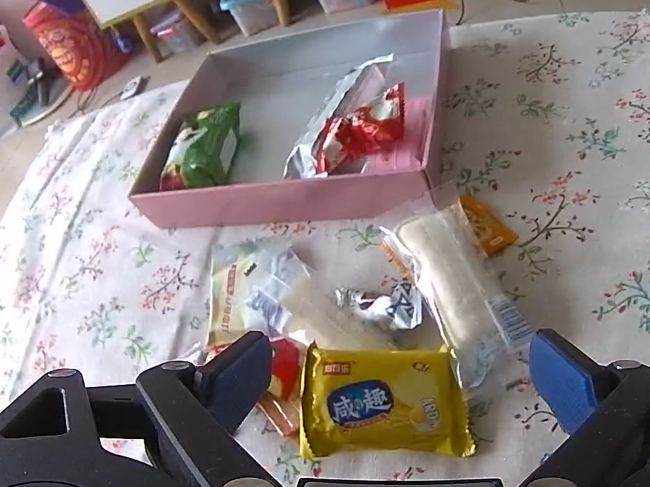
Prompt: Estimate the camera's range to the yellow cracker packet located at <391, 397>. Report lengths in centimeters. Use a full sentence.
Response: The camera sees the yellow cracker packet located at <391, 397> at a depth of 24.8 cm.

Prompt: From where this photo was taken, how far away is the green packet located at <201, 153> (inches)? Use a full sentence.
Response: Measured from the camera, the green packet located at <201, 153> is 15.2 in away.

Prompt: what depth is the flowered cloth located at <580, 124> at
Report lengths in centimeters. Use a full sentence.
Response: Relative to the camera, the flowered cloth located at <580, 124> sits at a depth of 36.1 cm.

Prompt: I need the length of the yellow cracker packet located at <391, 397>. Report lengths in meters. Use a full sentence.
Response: Tip to tip, the yellow cracker packet located at <391, 397> measures about 0.082 m.

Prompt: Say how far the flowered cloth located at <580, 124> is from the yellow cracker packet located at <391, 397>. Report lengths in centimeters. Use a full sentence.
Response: The distance from the flowered cloth located at <580, 124> to the yellow cracker packet located at <391, 397> is 23.6 cm.

